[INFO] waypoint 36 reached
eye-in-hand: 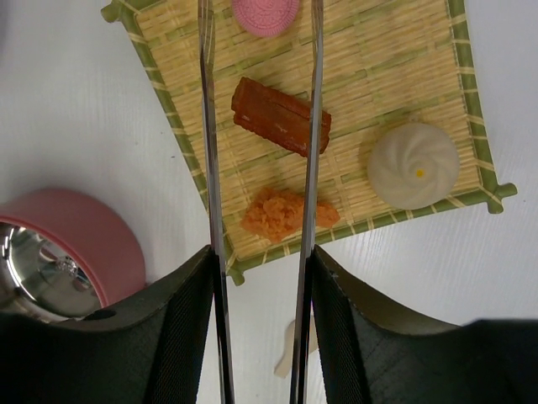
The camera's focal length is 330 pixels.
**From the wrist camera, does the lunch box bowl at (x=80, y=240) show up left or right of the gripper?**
left

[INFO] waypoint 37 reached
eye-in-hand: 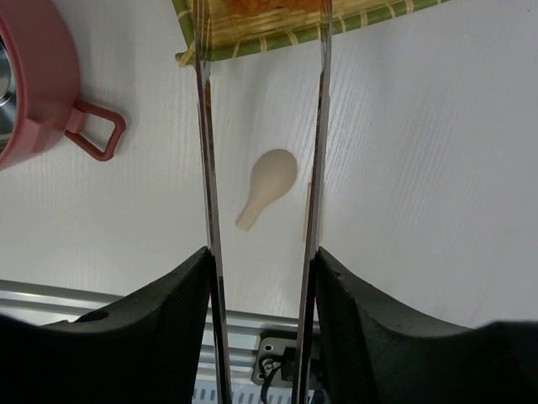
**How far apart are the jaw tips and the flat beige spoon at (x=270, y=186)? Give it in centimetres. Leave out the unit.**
12.8

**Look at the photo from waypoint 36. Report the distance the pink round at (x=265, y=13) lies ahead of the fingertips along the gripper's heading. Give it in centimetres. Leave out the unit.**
15.3

